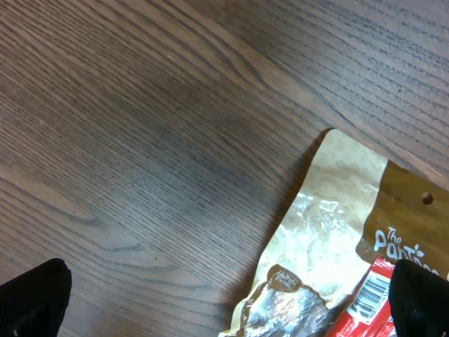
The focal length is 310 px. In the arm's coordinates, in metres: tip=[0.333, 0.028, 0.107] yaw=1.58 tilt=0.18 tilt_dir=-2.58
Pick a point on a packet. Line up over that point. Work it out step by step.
Packet: at (369, 211)
Spot straight below the gripper: (241, 169)
Offset right in the image ≈ 0.080 m
Offset up in the image ≈ -0.018 m
Image right, in the arm's axes = (cos(yaw), sin(yaw)) = (cos(1.58), sin(1.58)) = (-0.009, 1.000)
Image up, in the arm's axes = (-sin(yaw), cos(yaw)) = (-1.000, -0.009)
Move = offset right * image right + offset up * image up = 0.080 * (-0.009, 1.000) + (-0.018) * (-1.000, -0.009) = (0.017, 0.080) m
Goal = tip + move = (0.333, 0.028) + (0.017, 0.080) = (0.350, 0.108) m
Distance to move = sqrt(0.017^2 + 0.080^2) = 0.082 m
Already lined up (within 0.02 m)? 0.082 >= 0.02, so no
